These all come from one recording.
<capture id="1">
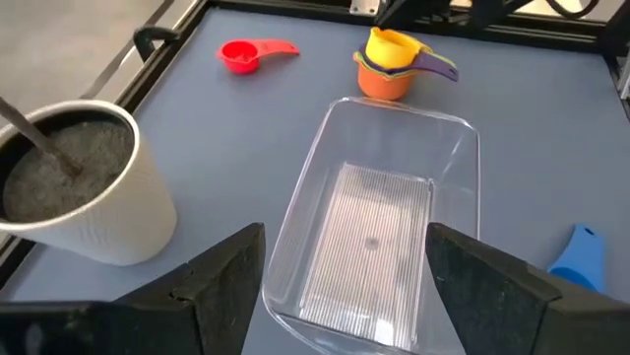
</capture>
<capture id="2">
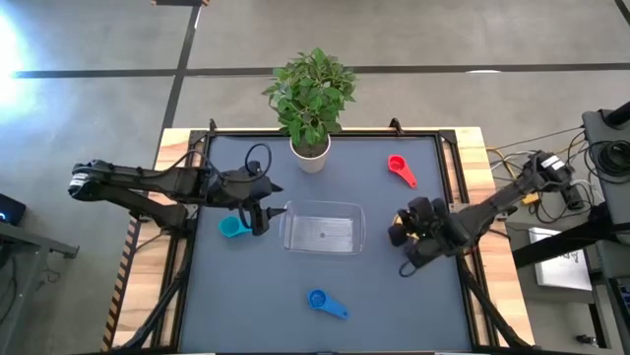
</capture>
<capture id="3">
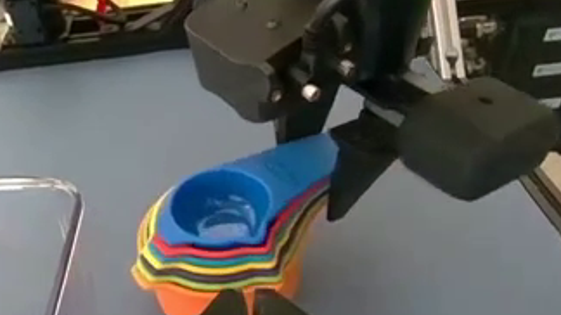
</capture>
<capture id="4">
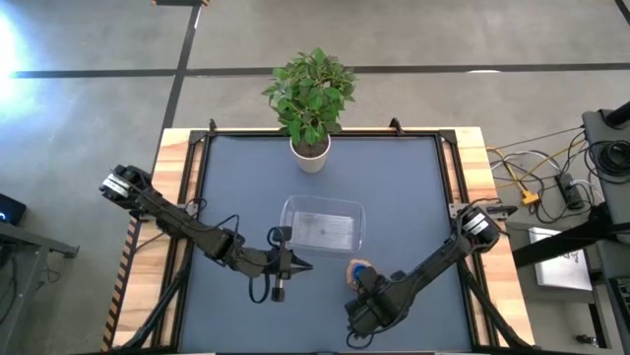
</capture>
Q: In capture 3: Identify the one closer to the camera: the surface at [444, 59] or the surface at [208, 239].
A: The surface at [208, 239], by the look of it.
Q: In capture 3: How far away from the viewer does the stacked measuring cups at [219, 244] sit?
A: 27.7 centimeters or so.
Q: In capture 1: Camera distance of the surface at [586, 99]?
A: It's 48.3 centimeters away.
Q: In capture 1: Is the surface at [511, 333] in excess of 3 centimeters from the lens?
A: Yep.
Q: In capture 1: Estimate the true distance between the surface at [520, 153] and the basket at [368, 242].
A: About 25.1 centimeters, straight-line.
